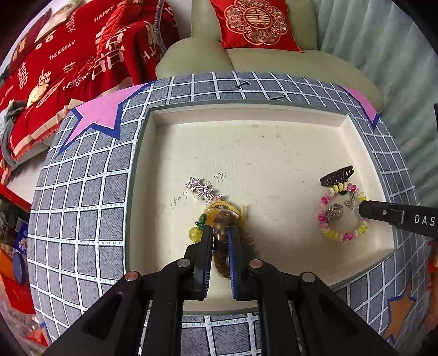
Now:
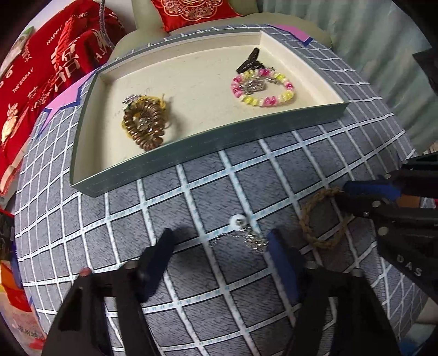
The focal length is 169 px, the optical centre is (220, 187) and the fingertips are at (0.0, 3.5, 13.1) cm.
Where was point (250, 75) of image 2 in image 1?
[334, 192]
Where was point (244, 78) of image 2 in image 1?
[329, 197]
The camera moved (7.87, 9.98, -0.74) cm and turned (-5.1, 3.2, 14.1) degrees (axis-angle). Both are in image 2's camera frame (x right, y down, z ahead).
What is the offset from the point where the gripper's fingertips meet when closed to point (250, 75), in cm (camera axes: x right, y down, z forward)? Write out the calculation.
Match in image 1: (334, 192)
Lens distortion: too large to triangulate
Estimated depth ≈ 16.6 cm
Right of the camera ≈ 3.4 cm
Down from the camera ≈ -13.3 cm
From the fingertips = (right, down, depth) - fingertips = (3.4, -13.3, 16.6) - (0.0, 3.5, 13.1) = (3.4, -16.8, 3.5) cm
Would the fingertips close on that exact spot? no
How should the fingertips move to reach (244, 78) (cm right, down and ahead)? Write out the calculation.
Match in image 1: (329, 197)
Lens distortion: too large to triangulate
Estimated depth ≈ 16.5 cm
Right of the camera ≈ 2.7 cm
Down from the camera ≈ -12.6 cm
From the fingertips = (right, down, depth) - fingertips = (2.7, -12.6, 16.5) - (0.0, 3.5, 13.1) = (2.7, -16.1, 3.4) cm
Would the fingertips close on that exact spot? no
